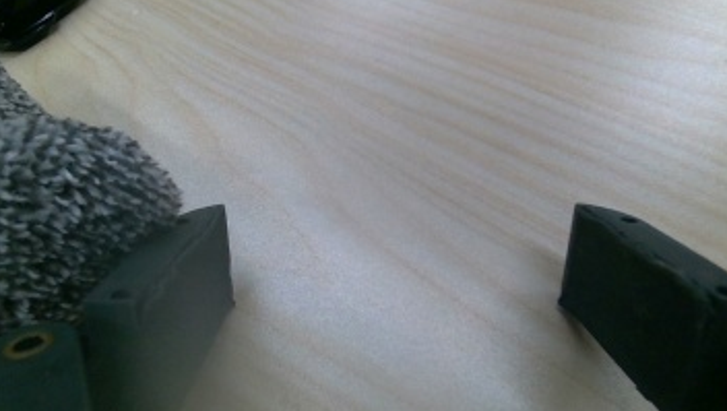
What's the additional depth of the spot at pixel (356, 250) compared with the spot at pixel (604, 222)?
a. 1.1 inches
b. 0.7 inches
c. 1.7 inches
a

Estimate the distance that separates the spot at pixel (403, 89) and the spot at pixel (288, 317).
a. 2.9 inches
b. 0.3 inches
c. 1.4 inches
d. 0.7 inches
a

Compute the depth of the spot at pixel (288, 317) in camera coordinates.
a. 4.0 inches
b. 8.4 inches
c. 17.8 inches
a

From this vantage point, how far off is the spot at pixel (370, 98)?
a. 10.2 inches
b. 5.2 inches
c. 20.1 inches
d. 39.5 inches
b

